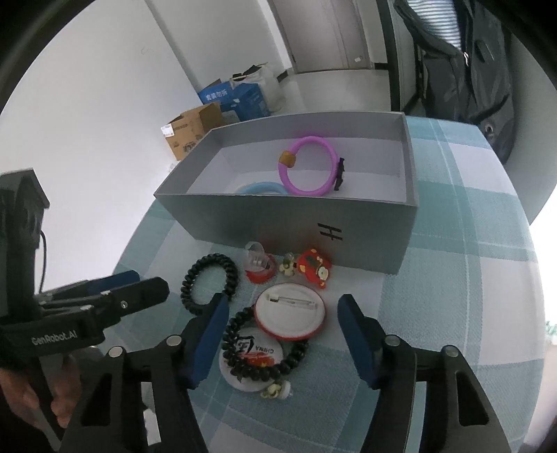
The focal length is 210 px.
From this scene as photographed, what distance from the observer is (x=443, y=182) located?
147mm

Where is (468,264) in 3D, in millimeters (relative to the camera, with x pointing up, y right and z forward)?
(-16, 125, 106)

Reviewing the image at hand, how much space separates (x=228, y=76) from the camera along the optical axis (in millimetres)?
1179

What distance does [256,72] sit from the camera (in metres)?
1.034

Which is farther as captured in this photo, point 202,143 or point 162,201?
point 202,143

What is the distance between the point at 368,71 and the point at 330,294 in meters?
2.359

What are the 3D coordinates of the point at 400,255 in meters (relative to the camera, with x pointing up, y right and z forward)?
(-0.007, 0.063, 0.104)

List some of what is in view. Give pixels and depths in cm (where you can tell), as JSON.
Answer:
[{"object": "red charm", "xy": [313, 268], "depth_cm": 12.5}, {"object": "clear ring case", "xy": [259, 265]}, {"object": "pink ring bracelet", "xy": [310, 139]}, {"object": "black bead bracelet", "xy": [233, 331]}, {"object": "blue ring", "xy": [259, 188]}, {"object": "grey box", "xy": [279, 223], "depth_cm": 12.0}]

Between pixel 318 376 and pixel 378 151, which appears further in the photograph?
pixel 378 151

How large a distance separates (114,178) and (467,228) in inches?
43.57

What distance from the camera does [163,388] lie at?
0.150 ft

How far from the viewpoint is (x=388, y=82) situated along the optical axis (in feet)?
4.151

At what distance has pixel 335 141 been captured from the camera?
161 mm

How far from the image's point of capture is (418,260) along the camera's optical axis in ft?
0.400

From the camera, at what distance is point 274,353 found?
11.4 centimetres

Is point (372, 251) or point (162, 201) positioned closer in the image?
point (372, 251)

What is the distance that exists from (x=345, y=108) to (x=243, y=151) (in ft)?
3.991

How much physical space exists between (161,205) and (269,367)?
0.248 metres
